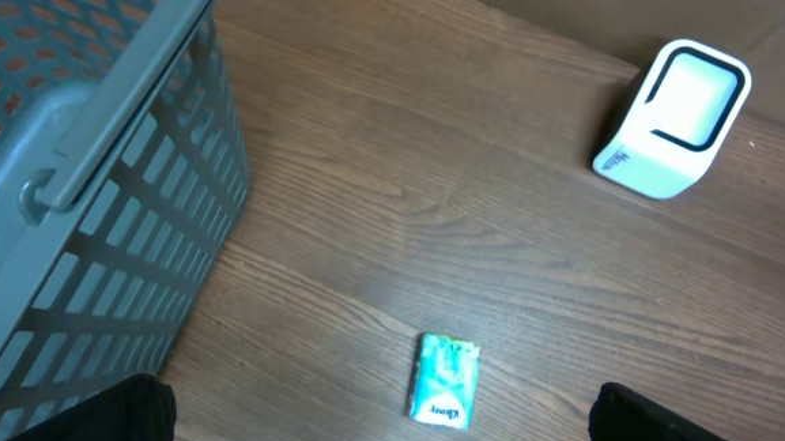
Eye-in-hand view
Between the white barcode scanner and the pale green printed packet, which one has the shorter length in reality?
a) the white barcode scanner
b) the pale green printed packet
b
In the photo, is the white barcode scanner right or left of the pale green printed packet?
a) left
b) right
b
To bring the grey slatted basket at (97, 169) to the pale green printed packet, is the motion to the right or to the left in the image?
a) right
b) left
a
